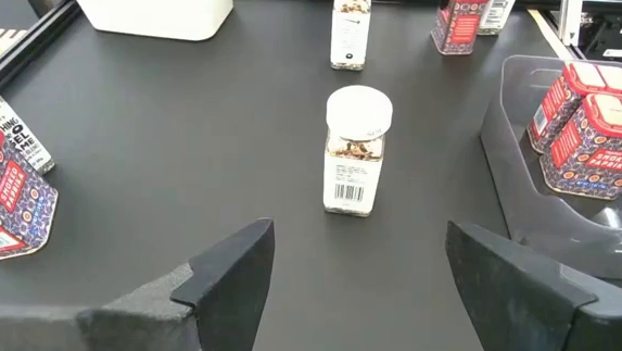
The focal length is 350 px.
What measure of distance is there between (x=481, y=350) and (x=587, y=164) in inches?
7.30

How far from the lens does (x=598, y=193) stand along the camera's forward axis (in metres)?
0.311

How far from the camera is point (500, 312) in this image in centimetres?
7.6

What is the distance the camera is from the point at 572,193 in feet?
1.048

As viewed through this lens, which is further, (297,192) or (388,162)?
(388,162)

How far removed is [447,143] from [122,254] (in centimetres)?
32.1

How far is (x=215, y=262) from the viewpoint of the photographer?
0.250 ft

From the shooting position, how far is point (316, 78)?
1.434 feet

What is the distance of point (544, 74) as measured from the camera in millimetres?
341

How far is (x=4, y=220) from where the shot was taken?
0.258m

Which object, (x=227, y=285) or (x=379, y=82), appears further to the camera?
(x=379, y=82)

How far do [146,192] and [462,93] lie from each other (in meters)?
0.366

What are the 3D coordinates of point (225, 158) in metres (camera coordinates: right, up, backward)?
(-0.084, 0.017, -0.353)

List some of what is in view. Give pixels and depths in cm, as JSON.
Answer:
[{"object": "white-lidded jar", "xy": [356, 151], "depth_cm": 24.6}]

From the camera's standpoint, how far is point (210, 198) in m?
0.321

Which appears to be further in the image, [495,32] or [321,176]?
[495,32]

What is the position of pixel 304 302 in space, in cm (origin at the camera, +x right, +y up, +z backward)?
(-0.5, -9.4, -26.0)

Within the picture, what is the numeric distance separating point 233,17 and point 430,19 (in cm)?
30.0
